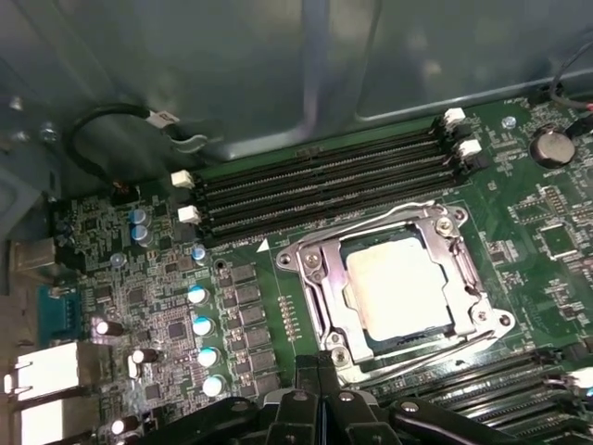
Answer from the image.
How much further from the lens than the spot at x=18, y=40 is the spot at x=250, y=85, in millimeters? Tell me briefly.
About 48 mm further away.

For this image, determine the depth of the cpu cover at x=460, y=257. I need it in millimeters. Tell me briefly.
Estimated at 180 mm.

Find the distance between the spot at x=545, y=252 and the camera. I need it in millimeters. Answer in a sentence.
I'd estimate 186 mm.

